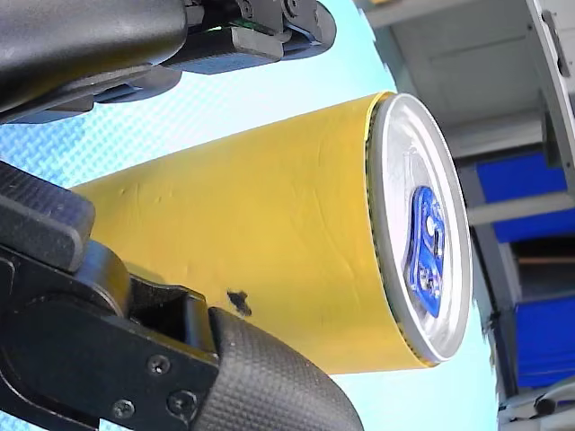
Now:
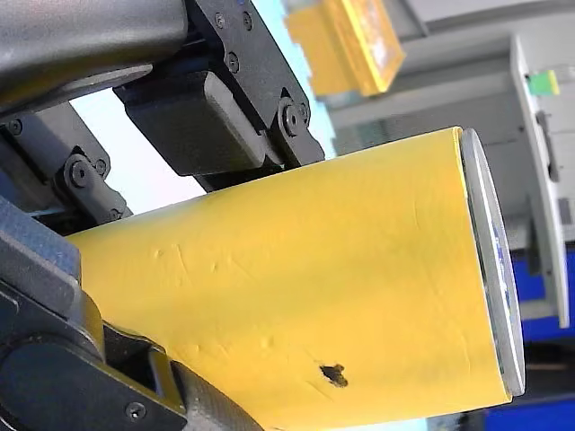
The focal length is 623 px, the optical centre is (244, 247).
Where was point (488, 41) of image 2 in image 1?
out of view
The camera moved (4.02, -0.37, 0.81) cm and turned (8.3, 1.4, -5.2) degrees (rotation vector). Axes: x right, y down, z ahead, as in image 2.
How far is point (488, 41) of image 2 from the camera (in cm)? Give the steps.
In image 1: out of view, so can't triangulate
Depth by eye ≈ 203.2 cm
